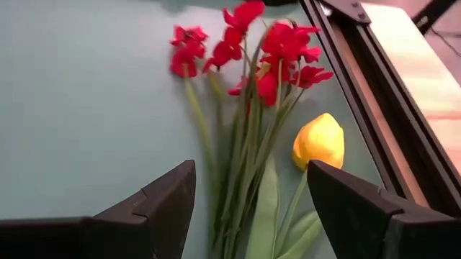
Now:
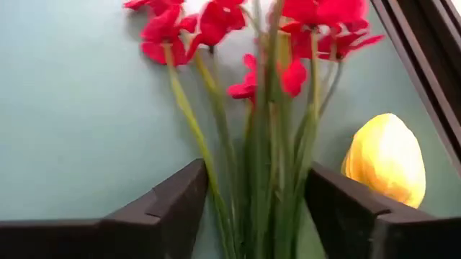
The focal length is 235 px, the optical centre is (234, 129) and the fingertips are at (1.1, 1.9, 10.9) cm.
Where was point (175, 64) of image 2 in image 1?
[189, 76]
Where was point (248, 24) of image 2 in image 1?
[242, 56]
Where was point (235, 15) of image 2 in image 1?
[236, 51]
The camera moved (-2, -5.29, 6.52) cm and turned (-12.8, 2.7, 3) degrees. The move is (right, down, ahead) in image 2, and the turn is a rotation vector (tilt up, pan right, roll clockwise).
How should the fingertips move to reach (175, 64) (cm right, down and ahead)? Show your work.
In image 1: (189, 76)
Lens distortion: small
Corrected for the turn = (189, 76) rotated by (12.8, -2.7, -3) degrees = (169, 19)
Disparity in y = 19 − 64 = -45 px
Pixels from centre = 19 − 129 = -110 px
Depth = (focal length × move down − pixels from centre × move ahead) ÷ disparity = (235 × (-5.29) − (-110) × 6.52) ÷ (-45) = (-1243.15 − (-717.2)) ÷ (-45) = -525.95 ÷ (-45) = 11.7 cm
Right of the camera = (x − centre x) × depth ÷ focal length = (175 − 234) × 11.7 ÷ 235 = -2.9 cm
Down from the camera = (y − centre y) × depth ÷ focal length = (64 − 129) × 11.7 ÷ 235 = -3.2 cm
From the fingertips = (right, down, depth) − fingertips = (-2.9, -3.2, 11.7) − (1.1, 1.9, 10.9) = (-4.0, -5.1, 0.8) cm
Would closing now pinch that exact spot? no
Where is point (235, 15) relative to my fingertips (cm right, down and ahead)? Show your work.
In image 1: (236, 51)
Lens distortion: small
Corrected for the turn = (236, 51) rotated by (12.8, -2.7, -3) degrees = (218, -13)
Disparity in y = -13 − 15 = -28 px
Pixels from centre = -13 − 129 = -142 px
Depth = (focal length × move down − pixels from centre × move ahead) ÷ disparity = (235 × (-5.29) − (-142) × 6.52) ÷ (-28) = (-1243.15 − (-925.84)) ÷ (-28) = -317.31 ÷ (-28) = 11.3 cm
Right of the camera = (x − centre x) × depth ÷ focal length = (235 − 234) × 11.3 ÷ 235 = 0.0 cm
Down from the camera = (y − centre y) × depth ÷ focal length = (15 − 129) × 11.3 ÷ 235 = -5.5 cm
From the fingertips = (right, down, depth) − fingertips = (0.0, -5.5, 11.3) − (1.1, 1.9, 10.9) = (-1.1, -7.4, 0.4) cm
Would closing now pinch that exact spot? no
